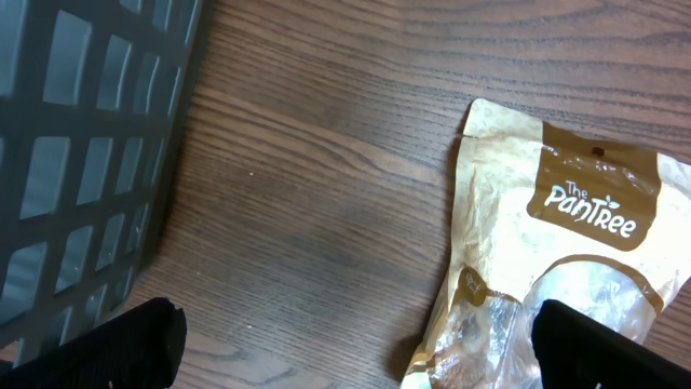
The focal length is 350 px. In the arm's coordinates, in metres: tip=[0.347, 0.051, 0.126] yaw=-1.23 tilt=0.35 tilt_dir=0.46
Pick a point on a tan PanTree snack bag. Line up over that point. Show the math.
Tan PanTree snack bag: at (572, 226)
Spot straight below the gripper: (353, 226)
Offset right in the picture: about 0.124 m
Offset up in the picture: about 0.008 m
Picture right, in the arm's axes = (cos(yaw), sin(yaw)) = (cos(-1.23), sin(-1.23)) = (0.334, -0.942)
Picture up, in the arm's axes = (-sin(yaw), cos(yaw)) = (0.942, 0.334)
Move = offset right * picture right + offset up * picture up = 0.124 * (0.334, -0.942) + 0.008 * (0.942, 0.334) = (0.049, -0.114) m
New position = tip + move = (0.347, 0.051) + (0.049, -0.114) = (0.396, -0.063) m
Length of the move = sqrt(0.049^2 + (-0.114)^2) = 0.124 m
Lined up before moving (within 0.02 m)? 0.124 >= 0.02, so no
